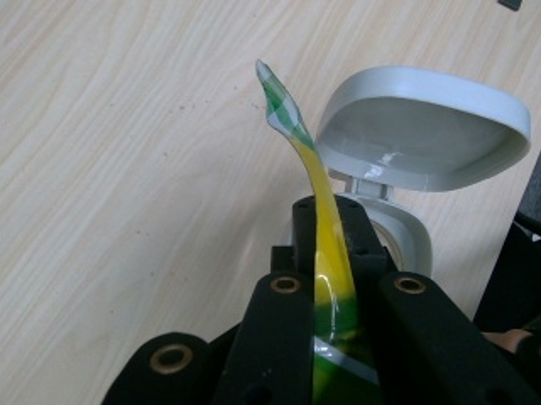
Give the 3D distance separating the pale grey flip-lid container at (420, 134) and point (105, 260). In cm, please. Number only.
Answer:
22.8
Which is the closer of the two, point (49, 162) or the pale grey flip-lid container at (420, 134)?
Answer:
pale grey flip-lid container at (420, 134)
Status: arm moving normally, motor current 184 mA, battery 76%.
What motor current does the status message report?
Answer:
184 mA
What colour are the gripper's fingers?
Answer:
The gripper's fingers are black.
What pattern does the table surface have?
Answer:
The table has a streaky wood-grain pattern.
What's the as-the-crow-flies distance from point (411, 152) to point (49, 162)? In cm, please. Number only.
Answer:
25.6
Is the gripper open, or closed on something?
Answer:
The gripper is closed on a shiny green and yellow item.
